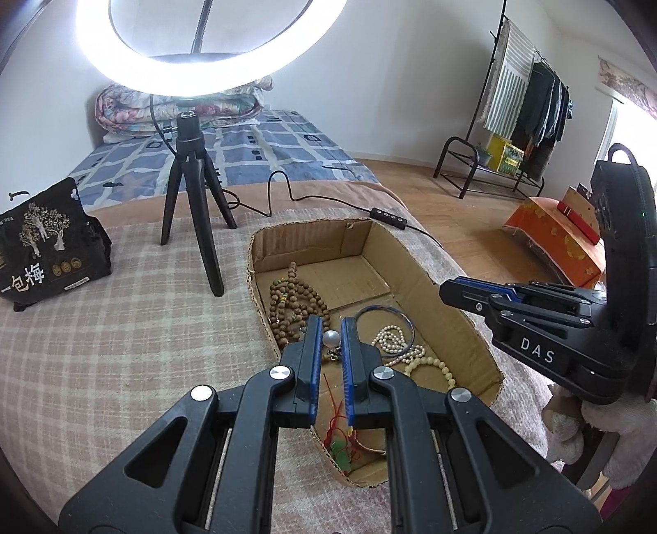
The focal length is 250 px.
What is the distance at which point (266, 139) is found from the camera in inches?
30.57

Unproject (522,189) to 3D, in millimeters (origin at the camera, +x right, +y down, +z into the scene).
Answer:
(2394, -850, 2361)

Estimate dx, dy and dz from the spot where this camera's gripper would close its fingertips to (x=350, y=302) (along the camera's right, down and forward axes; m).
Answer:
(0.025, 0.016, 0.158)

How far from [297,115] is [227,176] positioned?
2.936 ft

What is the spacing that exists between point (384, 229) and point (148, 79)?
31.6 cm

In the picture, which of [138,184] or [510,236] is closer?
[138,184]

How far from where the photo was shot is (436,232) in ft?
3.778

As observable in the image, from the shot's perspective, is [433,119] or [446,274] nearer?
[446,274]

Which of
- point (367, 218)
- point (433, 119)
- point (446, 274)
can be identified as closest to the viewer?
point (367, 218)

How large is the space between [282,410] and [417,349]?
224 millimetres

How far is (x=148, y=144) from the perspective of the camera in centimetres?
65.9

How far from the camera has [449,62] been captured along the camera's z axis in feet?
4.335

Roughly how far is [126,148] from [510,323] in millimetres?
1064

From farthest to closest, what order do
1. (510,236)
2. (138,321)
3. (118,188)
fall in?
(510,236) > (118,188) > (138,321)

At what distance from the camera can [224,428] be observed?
0.061m

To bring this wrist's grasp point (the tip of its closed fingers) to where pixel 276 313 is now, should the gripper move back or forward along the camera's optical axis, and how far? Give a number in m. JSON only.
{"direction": "forward", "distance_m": 0.126}

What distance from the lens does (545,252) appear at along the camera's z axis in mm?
1103

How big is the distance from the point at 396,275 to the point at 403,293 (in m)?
0.025

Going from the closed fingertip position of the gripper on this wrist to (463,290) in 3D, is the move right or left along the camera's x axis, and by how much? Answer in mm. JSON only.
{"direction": "right", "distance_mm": 94}

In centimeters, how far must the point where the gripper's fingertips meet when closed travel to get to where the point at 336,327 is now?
13.8

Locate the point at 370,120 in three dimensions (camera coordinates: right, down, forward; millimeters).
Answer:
(295, -971, 1568)

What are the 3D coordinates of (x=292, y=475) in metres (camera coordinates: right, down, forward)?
(-0.030, 0.175, 0.147)

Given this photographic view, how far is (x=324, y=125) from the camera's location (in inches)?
59.15

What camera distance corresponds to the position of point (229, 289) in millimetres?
283

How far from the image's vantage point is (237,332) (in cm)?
24.2

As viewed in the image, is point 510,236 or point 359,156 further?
point 359,156

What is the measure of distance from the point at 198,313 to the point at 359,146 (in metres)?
1.724
